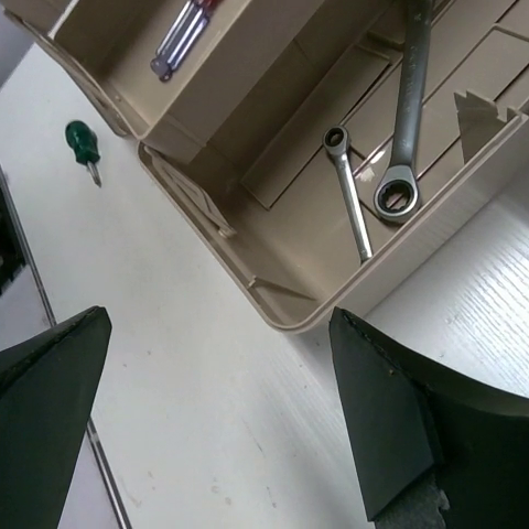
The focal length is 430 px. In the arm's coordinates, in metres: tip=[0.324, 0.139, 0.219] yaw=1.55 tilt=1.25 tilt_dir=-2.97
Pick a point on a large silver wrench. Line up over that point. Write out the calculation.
Large silver wrench: at (397, 187)
Going straight down, the gripper lands at: (369, 366)
Error right in the image ≈ 0.036 m
Error up in the image ≈ 0.129 m
Image right, in the arm's axes = (cos(yaw), sin(yaw)) = (cos(1.55), sin(1.55)) = (0.021, 1.000)
Image up, in the arm's axes = (-sin(yaw), cos(yaw)) = (-1.000, 0.021)
Move = error right × image right + error up × image up = 0.036 × (0.021, 1.000) + 0.129 × (-1.000, 0.021) = (-0.128, 0.039) m
New position = tip + move = (0.324, 0.139) + (-0.128, 0.039) = (0.196, 0.178) m
Length of the move = √((-0.128)² + 0.039²) = 0.134 m
Lined up already (within 0.02 m)? 0.134 ≥ 0.02, so no
